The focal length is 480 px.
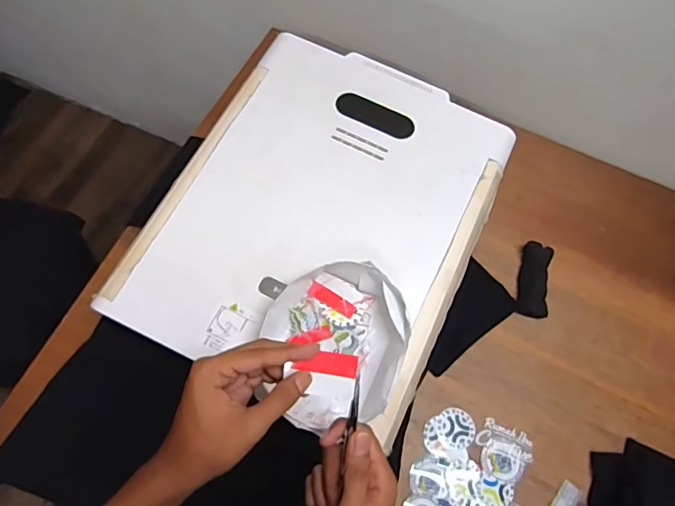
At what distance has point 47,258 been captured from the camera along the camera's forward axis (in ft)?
3.564

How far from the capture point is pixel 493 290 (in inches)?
32.13

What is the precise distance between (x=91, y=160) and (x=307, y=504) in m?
1.702

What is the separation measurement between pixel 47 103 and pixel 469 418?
1900 millimetres

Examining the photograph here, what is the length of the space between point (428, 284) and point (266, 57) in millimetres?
432

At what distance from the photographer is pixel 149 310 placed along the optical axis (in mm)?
595

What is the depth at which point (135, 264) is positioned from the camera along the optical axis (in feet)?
2.028

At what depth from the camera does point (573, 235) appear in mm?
878

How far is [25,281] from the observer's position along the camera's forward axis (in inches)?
42.52

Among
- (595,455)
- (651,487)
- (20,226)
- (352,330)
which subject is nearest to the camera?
(352,330)

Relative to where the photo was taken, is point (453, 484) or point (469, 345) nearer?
point (453, 484)

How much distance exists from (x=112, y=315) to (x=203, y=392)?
0.923ft

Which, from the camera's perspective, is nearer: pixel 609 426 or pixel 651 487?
pixel 651 487

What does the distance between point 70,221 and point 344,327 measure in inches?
32.05

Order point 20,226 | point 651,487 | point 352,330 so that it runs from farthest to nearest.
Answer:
point 20,226 > point 651,487 > point 352,330

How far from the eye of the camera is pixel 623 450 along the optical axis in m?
0.722

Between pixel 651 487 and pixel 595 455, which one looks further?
pixel 595 455

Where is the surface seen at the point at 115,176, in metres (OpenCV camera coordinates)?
(-0.839, -0.287, 1.827)

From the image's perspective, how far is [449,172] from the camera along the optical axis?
0.684 m

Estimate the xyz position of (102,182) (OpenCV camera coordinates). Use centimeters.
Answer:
(-86.9, -26.1, 179.0)

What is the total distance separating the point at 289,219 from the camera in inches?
25.86

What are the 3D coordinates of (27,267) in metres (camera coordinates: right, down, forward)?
(-0.690, 0.033, 1.078)

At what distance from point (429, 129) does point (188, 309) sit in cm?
42.2
